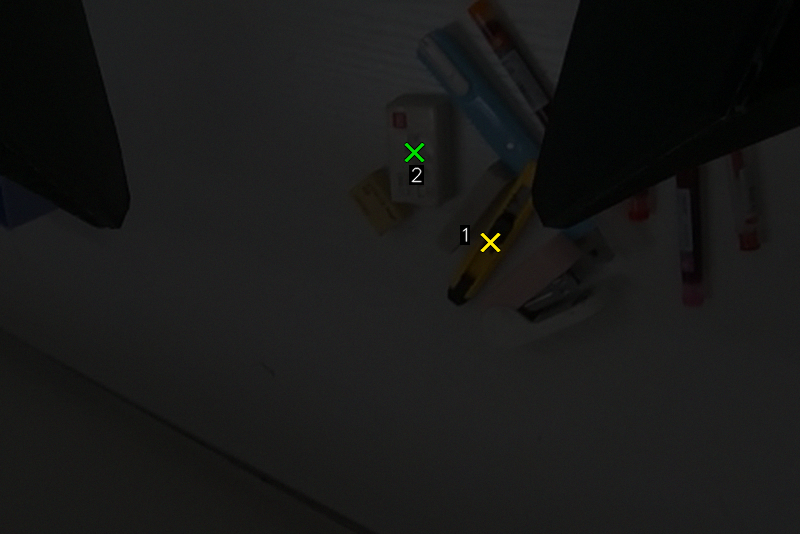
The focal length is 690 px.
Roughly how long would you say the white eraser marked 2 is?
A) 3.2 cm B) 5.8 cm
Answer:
B
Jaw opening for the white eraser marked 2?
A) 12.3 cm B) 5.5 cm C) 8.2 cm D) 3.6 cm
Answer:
D
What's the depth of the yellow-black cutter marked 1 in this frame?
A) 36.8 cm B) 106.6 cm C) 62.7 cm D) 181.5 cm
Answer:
A
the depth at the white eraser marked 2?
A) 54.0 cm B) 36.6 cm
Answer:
B
